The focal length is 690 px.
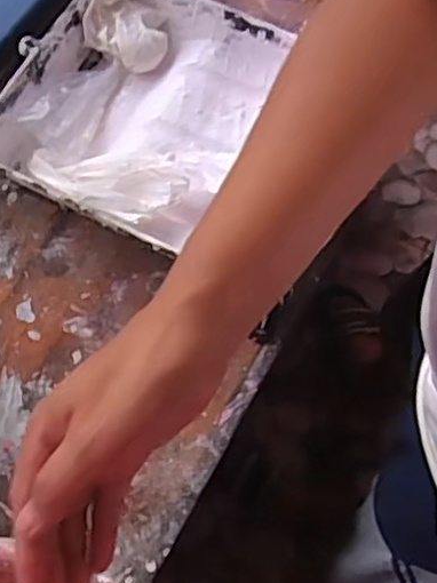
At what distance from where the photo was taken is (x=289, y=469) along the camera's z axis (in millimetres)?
1378

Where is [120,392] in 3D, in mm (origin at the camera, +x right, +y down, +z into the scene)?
(-45, 46, 306)

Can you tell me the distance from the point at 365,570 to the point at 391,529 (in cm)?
6.9

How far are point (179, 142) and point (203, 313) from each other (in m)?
0.447

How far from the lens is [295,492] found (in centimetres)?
136.4

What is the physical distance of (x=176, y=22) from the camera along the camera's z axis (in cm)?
79.6

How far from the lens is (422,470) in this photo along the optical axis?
60.4cm

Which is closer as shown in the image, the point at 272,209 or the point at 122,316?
the point at 272,209

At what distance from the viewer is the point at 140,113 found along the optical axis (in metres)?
0.760

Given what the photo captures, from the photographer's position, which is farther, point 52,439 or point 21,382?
point 21,382

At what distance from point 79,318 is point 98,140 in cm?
19.6

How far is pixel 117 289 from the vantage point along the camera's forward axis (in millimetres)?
697

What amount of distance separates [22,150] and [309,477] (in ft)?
2.981

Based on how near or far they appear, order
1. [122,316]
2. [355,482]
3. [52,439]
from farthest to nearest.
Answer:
[355,482]
[122,316]
[52,439]

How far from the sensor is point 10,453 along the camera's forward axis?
612 millimetres

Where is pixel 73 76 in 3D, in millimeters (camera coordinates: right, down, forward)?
(-162, -237, 761)

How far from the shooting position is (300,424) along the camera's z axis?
1404 mm

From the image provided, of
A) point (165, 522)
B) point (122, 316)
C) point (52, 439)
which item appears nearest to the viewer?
point (52, 439)

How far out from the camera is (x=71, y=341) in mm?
671

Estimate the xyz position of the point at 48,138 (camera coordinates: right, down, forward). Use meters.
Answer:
(-0.180, -0.159, 0.716)

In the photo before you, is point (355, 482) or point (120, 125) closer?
point (120, 125)

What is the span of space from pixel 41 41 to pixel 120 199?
206 mm

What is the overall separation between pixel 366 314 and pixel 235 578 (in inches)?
22.78
